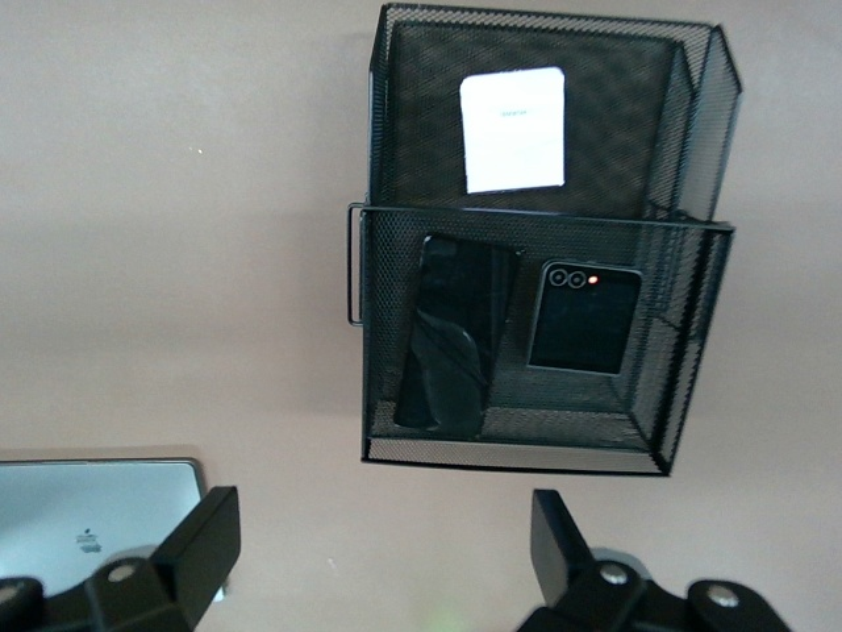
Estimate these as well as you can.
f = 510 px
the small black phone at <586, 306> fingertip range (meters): 0.25
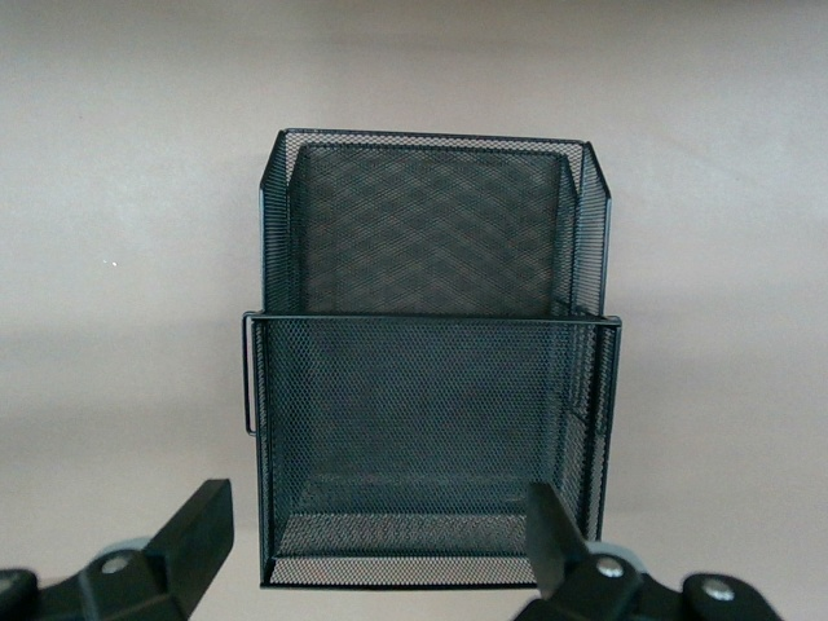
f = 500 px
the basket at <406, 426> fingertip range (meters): 0.33
